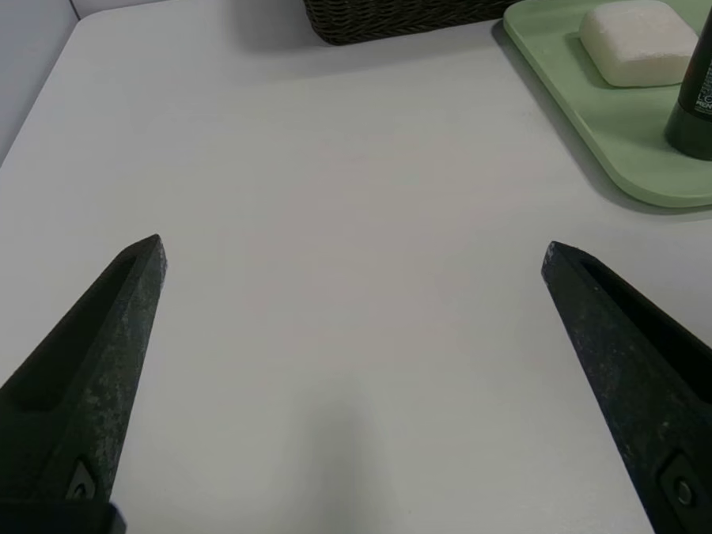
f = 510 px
the point at (664, 160) vs the point at (244, 445), which is further away
Return JSON.
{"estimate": "point at (664, 160)"}
the point at (590, 178) vs the point at (274, 357), which is further away
Return JSON.
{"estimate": "point at (590, 178)"}
Roughly how far is the point at (498, 404) from the point at (272, 428) in the actual scene (centimeters)? Return JSON.
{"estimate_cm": 10.3}
How long would a straight line from the point at (274, 357) to the point at (386, 394) be (centimeters)? Return JSON.
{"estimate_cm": 5.9}
How far away from the viewer does the point at (386, 394) sit (centimeters)? Return JSON.
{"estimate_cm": 23.9}
Estimate the distance between the camera and the point at (272, 428). Give it in centimeters. Return JSON.
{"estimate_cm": 23.1}
What's the as-the-crow-flies distance from the point at (244, 445) to the point at (664, 160) (centimeters)? Return JSON.
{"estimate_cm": 30.0}
